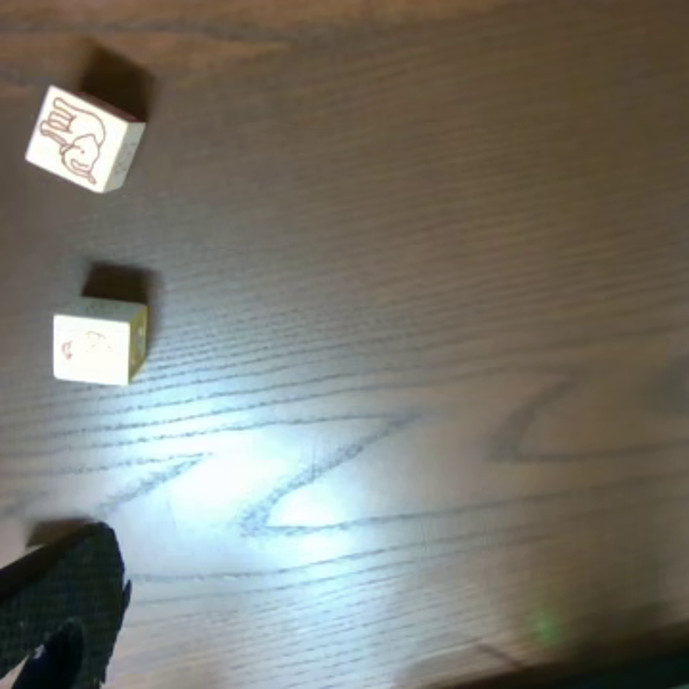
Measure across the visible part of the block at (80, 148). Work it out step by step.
Physical size ~ 3.2 cm
Edges: (68, 179), (98, 103)
Size in the image = sqrt((98 - 68)**2 + (179 - 103)**2) = 82 px
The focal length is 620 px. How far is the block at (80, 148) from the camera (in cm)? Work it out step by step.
Depth = focal length * physical size / size in the image = 620 * 3.2 / 82 = 24.2 cm
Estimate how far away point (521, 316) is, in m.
0.316
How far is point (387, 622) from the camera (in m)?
0.366
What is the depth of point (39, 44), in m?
0.250
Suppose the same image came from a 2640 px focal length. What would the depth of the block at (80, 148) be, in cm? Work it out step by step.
Depth = focal length * physical size / size in the image = 2640 * 3.2 / 82 = 103.0 cm
